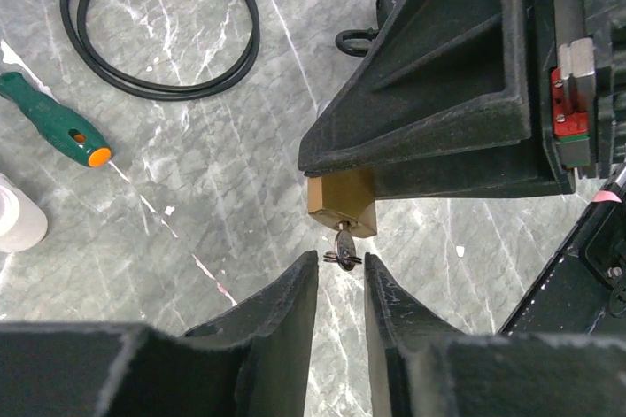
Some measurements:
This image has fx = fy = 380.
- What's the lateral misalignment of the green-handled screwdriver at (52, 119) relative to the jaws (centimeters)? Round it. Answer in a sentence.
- Centering the tool tip on the green-handled screwdriver at (52, 119) calls for a sideways translation of 20cm left.
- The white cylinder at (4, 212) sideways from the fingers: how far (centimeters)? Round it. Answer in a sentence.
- Lining my fingers up with the white cylinder at (4, 212) takes a sideways move of 19cm left.
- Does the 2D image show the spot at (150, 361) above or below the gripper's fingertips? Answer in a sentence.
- The spot at (150, 361) appears below the gripper's fingertips in the 2D image.
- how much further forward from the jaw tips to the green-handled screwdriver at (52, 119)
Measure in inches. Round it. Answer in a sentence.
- Looking down the gripper's axis, the fingertips are behind the green-handled screwdriver at (52, 119) by 5in.
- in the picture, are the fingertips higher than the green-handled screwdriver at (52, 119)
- Nope.
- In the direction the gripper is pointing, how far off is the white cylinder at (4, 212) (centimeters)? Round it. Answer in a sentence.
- The axial distance from the jaws to the white cylinder at (4, 212) is 5cm.
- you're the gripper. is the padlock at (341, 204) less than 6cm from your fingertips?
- Yep
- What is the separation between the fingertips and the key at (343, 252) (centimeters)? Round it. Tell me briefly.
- Straight-line range from the fingertips to the key at (343, 252): 1cm.
